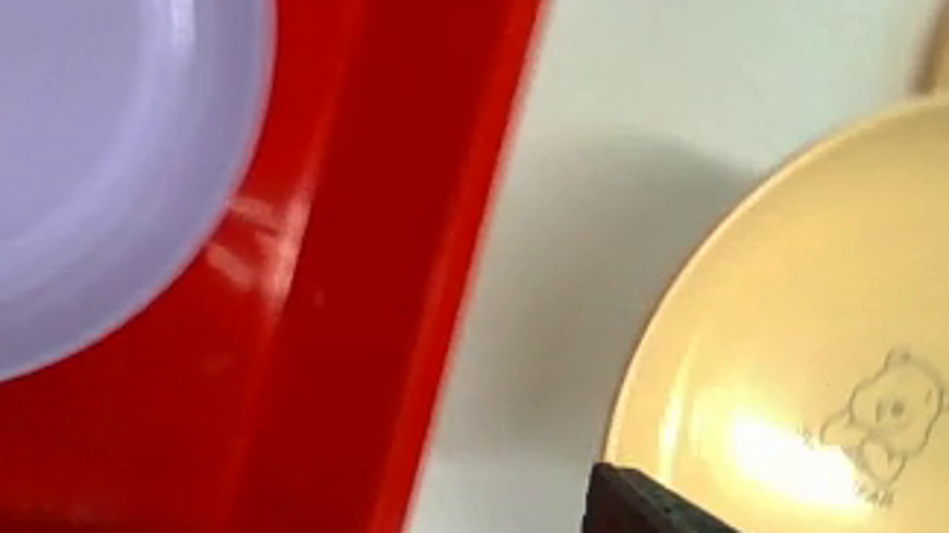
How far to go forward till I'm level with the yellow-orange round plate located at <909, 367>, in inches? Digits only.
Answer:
5.1
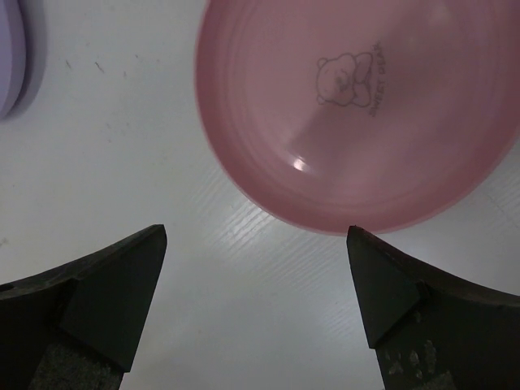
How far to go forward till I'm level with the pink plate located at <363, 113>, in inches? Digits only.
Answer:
3.7
